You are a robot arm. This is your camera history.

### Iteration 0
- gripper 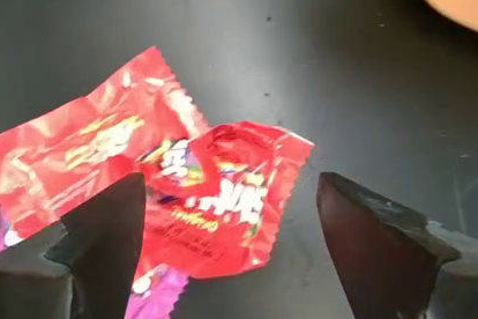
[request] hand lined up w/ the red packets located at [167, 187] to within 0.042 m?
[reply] Yes

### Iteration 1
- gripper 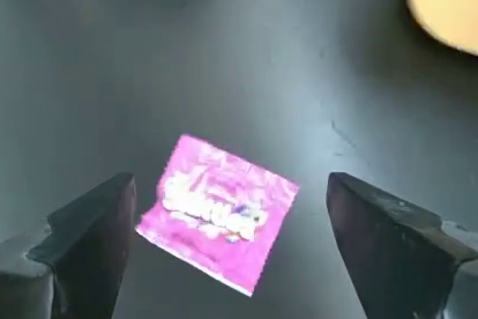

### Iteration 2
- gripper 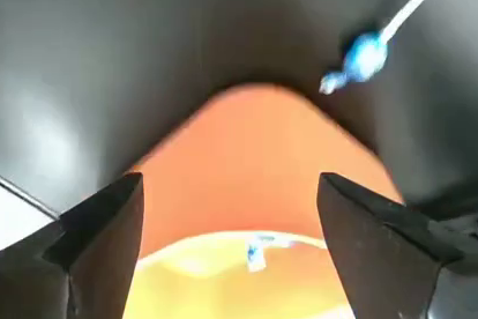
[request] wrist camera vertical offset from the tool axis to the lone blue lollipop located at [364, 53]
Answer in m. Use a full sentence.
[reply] The vertical component of the lone blue lollipop located at [364, 53]'s offset from the gripper axis, in the wrist image, is 0.020 m up.
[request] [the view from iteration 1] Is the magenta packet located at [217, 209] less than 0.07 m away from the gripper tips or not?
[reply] No
